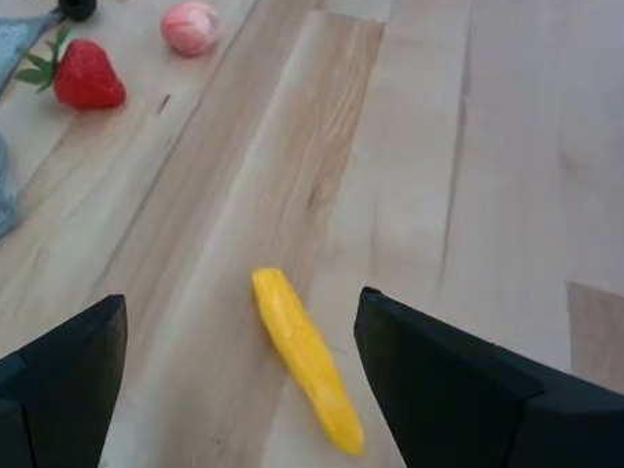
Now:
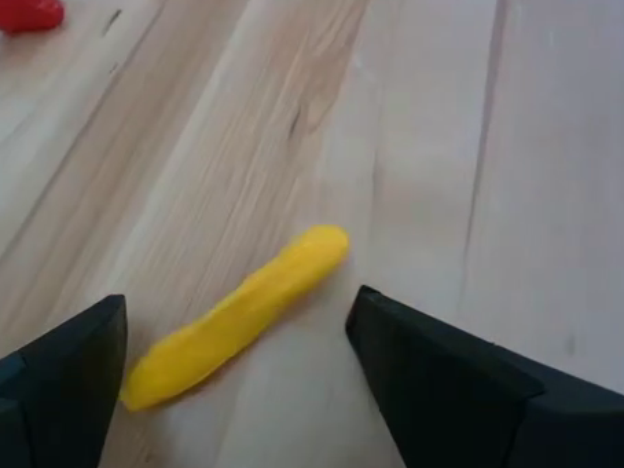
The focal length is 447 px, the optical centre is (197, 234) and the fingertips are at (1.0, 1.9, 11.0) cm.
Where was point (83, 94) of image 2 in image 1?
[144, 163]
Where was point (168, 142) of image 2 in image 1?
[216, 204]
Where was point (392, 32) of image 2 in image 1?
[381, 128]
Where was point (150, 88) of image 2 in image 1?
[199, 161]
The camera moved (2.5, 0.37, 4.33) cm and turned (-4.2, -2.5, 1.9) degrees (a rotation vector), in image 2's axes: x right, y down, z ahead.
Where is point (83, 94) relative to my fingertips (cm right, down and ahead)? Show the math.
In image 1: (144, 163)
Lens distortion: small
Without the rotation = (144, 163) rotated by (4.2, 2.5, -1.9) degrees = (160, 131)
Disparity in x = 160 - 83 = 77 px
Pixels from centre = 160 - 197 = -37 px
Depth = (focal length × move right - pixels from centre × move ahead) / disparity = (447 × 2.5 - (-37) × 4.33) / 77 = (1117.5 - (-160.21)) / 77 = 1277.71 / 77 = 16.6 cm
Right of the camera = (x - centre x) × depth / focal length = (83 - 197) × 16.6 / 447 = -4.2 cm
Down from the camera = (y - centre y) × depth / focal length = (94 - 234) × 16.6 / 447 = -5.2 cm
Offset = (right, down, depth) - fingertips = (-4.2, -5.2, 16.6) - (1.0, 1.9, 11.0) = (-5.2, -7.1, 5.6) cm
If I closed now, would that point be between the fingertips? no
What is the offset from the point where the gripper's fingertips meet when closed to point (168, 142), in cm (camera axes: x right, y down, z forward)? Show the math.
In image 1: (216, 204)
Lens distortion: small
Without the rotation = (216, 204) rotated by (4.2, 2.5, -1.9) degrees = (234, 170)
Disparity in x = 234 - 168 = 66 px
Pixels from centre = 234 - 197 = 37 px
Depth = (focal length × move right - pixels from centre × move ahead) / disparity = (447 × 2.5 - 37 × 4.33) / 66 = (1117.5 - 160.21) / 66 = 957.29 / 66 = 14.5 cm
Right of the camera = (x - centre x) × depth / focal length = (168 - 197) × 14.5 / 447 = -0.9 cm
Down from the camera = (y - centre y) × depth / focal length = (142 - 234) × 14.5 / 447 = -3.0 cm
Offset = (right, down, depth) - fingertips = (-0.9, -3.0, 14.5) - (1.0, 1.9, 11.0) = (-1.9, -4.9, 3.5) cm
If I closed now, would that point be between the fingertips? no
